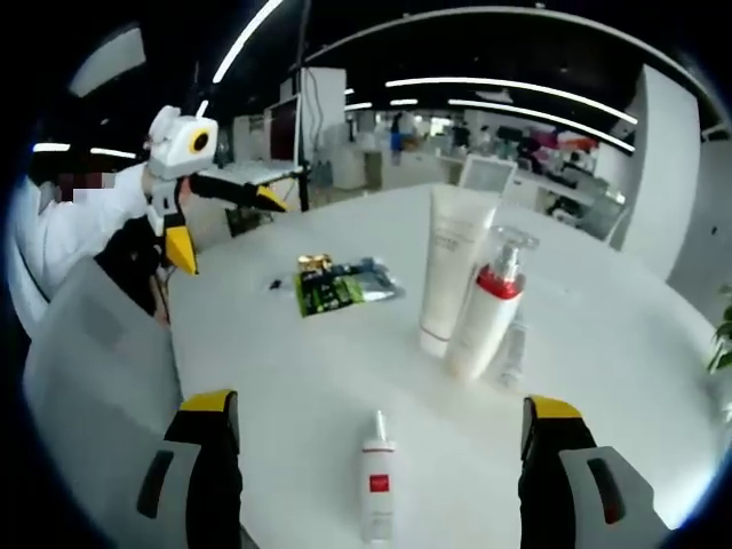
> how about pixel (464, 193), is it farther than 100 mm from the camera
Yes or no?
yes
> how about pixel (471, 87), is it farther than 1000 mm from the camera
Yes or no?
yes
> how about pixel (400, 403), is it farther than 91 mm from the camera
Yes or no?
yes
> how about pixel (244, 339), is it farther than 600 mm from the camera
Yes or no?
no
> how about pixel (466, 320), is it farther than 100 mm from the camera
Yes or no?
yes
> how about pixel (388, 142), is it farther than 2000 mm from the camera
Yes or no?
yes
